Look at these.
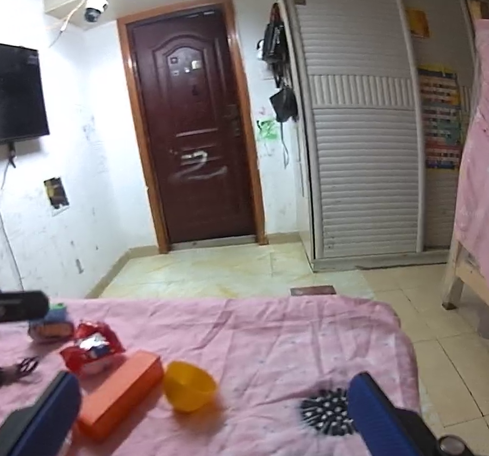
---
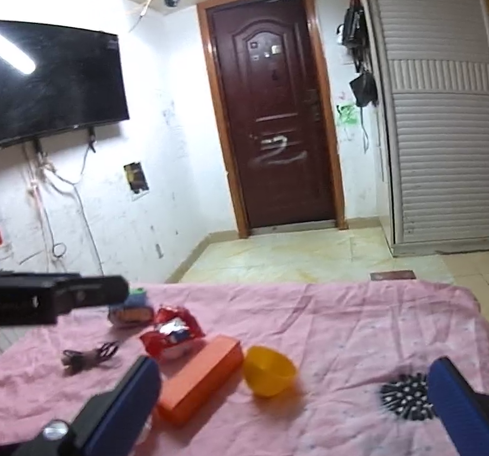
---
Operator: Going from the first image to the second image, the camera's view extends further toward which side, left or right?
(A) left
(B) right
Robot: A
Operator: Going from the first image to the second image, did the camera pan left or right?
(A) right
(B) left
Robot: B
